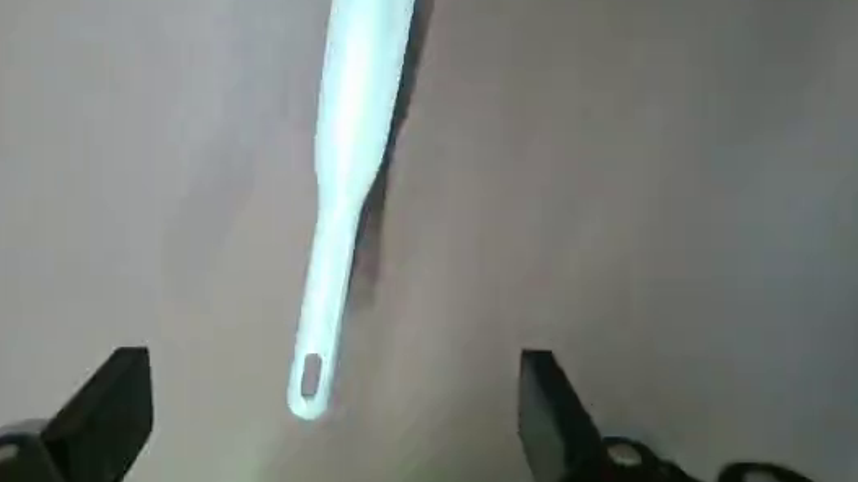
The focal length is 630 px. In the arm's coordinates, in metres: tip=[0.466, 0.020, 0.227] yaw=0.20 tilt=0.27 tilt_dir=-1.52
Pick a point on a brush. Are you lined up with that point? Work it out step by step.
Brush: pixel (362, 80)
Where the gripper would land: (376, 114)
Error right in the image ≈ -0.007 m
Error up in the image ≈ 0.018 m
Image right, in the arm's axes = (cos(yaw), sin(yaw)) = (cos(0.20), sin(0.20)) = (0.980, 0.199)
Image up, in the arm's axes = (-sin(yaw), cos(yaw)) = (-0.199, 0.980)
Move = error right * image right + error up * image up = -0.007 * (0.980, 0.199) + 0.018 * (-0.199, 0.980) = (-0.010, 0.016) m
Target = tip + move = (0.466, 0.020) + (-0.010, 0.016) = (0.456, 0.036) m
Distance to move = sqrt((-0.010)^2 + 0.016^2) = 0.019 m
Lined up (within 0.02 m)? 0.019 < 0.02, so yes
